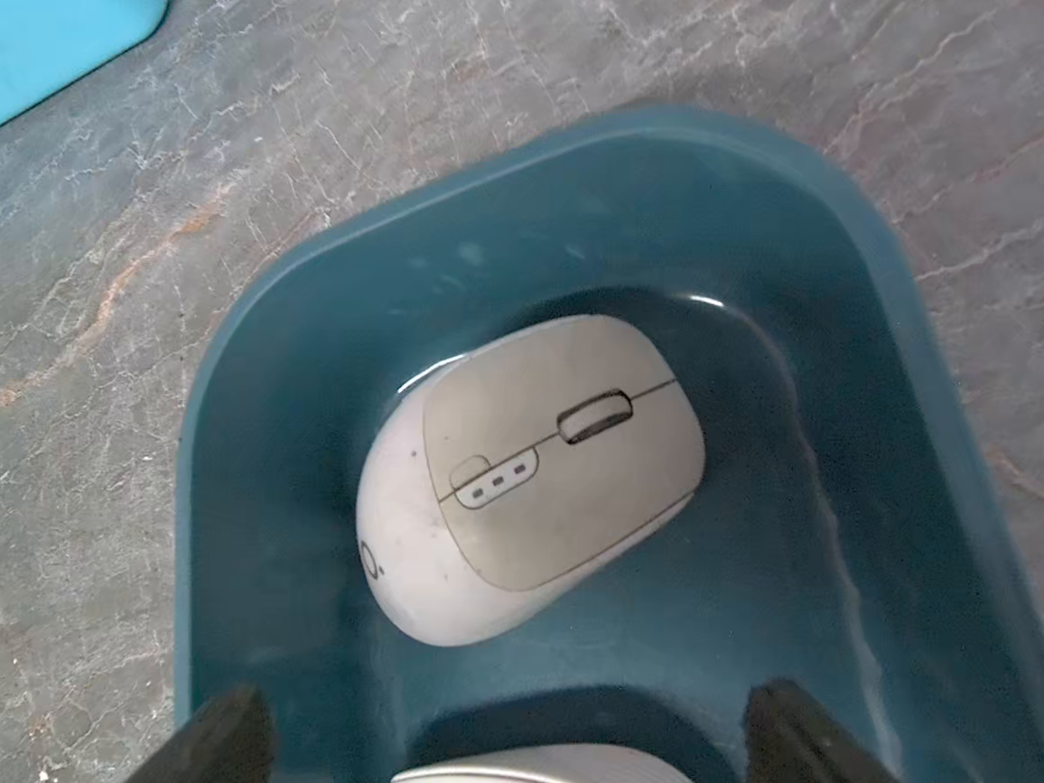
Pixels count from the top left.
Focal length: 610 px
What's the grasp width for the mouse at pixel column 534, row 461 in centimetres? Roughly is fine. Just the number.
6

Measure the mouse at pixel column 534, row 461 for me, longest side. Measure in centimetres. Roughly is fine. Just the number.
10

